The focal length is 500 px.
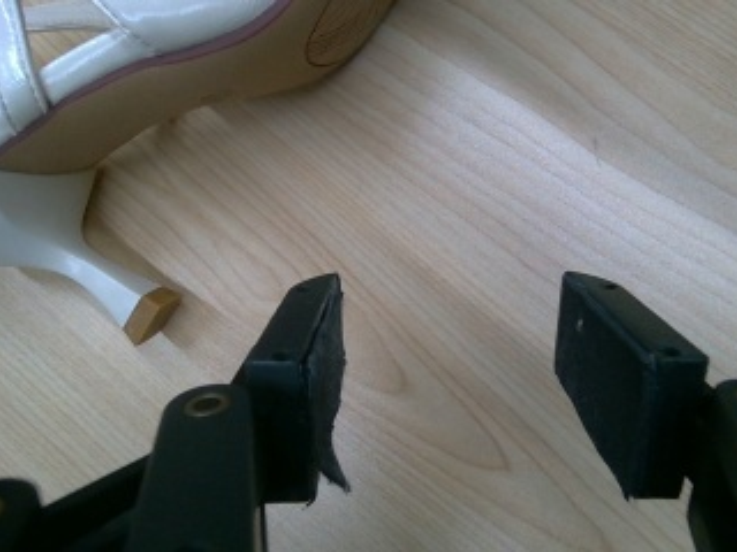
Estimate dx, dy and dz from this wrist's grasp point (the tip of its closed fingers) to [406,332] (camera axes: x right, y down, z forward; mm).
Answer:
(-5, 10, 50)

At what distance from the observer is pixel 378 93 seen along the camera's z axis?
0.569ft

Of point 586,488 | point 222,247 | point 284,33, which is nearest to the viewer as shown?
point 284,33

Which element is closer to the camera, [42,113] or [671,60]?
[42,113]

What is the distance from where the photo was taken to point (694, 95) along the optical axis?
0.526 ft

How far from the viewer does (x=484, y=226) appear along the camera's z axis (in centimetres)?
16.3

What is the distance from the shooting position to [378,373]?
0.160 meters

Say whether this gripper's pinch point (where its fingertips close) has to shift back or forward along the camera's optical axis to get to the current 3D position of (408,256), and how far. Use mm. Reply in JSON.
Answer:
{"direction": "forward", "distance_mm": 53}

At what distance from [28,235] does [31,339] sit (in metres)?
0.046

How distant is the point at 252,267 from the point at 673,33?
0.165m

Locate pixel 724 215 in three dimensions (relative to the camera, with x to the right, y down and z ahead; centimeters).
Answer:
(11.6, -2.0, 15.4)

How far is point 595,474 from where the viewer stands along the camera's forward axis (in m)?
0.148

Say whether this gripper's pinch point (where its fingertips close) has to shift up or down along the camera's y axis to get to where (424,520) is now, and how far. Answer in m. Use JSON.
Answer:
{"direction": "down", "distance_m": 0.067}

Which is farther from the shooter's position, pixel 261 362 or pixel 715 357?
pixel 715 357

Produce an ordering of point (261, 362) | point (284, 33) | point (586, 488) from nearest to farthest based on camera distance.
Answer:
1. point (261, 362)
2. point (284, 33)
3. point (586, 488)

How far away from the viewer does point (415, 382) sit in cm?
15.8

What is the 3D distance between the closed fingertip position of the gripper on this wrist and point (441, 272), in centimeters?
5.2

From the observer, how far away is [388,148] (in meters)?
0.170

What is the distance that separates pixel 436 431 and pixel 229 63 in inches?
4.68

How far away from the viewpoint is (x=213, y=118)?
0.179 metres

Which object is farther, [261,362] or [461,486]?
[461,486]

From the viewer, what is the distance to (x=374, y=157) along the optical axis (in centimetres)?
17.0

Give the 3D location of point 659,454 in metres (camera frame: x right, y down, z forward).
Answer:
(0.043, 0.026, 0.070)

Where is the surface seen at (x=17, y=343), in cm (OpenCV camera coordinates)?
(-11.7, 2.3, 17.5)

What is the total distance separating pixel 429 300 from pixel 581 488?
0.245 ft

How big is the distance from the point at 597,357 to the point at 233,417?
6.0cm

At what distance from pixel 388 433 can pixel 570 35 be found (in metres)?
0.148
